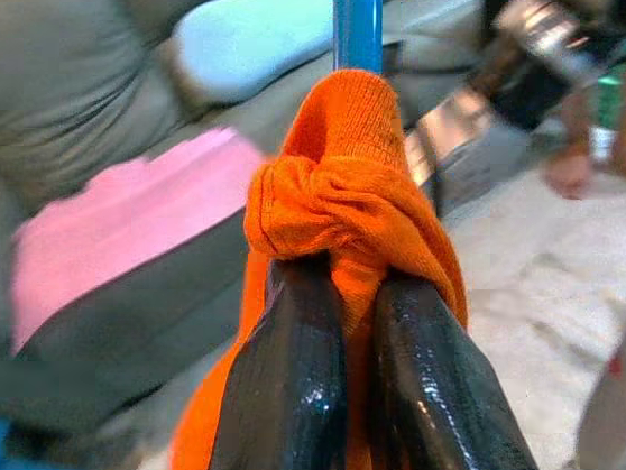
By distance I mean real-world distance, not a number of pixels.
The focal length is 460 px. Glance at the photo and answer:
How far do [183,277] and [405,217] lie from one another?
859 mm

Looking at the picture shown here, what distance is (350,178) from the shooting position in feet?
0.25

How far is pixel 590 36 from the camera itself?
246 millimetres

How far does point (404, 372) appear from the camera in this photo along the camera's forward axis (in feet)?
0.20

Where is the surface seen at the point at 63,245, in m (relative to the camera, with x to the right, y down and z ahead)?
(-0.502, 0.020, 0.900)

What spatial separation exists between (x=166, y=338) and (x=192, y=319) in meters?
0.07

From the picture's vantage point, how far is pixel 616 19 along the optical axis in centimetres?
23.0

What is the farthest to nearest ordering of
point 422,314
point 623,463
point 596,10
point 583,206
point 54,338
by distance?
point 583,206 > point 54,338 > point 623,463 > point 596,10 > point 422,314

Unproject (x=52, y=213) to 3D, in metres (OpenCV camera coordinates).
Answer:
(-0.574, -0.047, 0.983)

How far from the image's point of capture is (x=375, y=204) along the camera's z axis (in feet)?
0.24

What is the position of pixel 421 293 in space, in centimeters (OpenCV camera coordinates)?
(1.7, 0.9, 7.0)

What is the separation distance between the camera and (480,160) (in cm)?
28.6

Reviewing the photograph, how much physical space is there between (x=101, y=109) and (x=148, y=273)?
520mm

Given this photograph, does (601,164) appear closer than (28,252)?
No

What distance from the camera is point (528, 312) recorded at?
93.5cm

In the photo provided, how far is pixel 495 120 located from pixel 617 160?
1018 millimetres

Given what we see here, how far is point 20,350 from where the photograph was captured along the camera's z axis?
0.80m

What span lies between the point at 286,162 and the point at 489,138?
0.23 metres

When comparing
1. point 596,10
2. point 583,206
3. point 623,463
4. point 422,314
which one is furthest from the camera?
point 583,206

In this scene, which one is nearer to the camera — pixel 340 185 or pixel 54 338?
pixel 340 185

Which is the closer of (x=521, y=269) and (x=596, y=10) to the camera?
(x=596, y=10)

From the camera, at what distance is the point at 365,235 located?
0.07 m

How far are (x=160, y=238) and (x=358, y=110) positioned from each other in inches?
32.35
